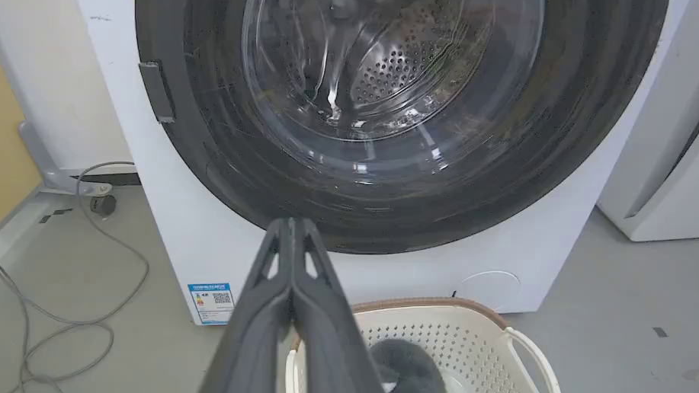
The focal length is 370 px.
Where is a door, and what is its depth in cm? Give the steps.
Position in the image: (197, 94)
Edge pixels: (149, 98), (630, 98)
Size in the image = 630 - 149 = 481 px
Physical size ≈ 48.3 cm
Distance from the camera = focal length × physical size / size in the image = 370 × 48.3 / 481 = 37.2 cm
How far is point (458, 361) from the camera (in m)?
0.56
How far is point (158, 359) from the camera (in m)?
0.66
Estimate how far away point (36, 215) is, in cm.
104.1
